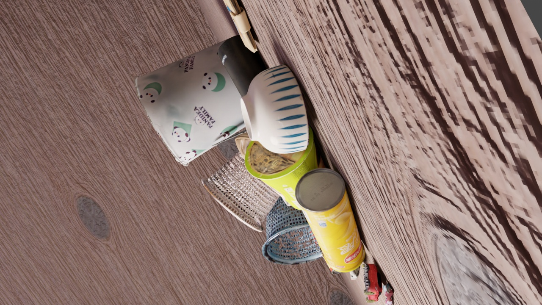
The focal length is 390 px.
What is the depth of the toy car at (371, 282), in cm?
66.3
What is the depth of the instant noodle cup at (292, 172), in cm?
60.8
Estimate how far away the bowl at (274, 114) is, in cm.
50.9
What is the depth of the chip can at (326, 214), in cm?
59.7
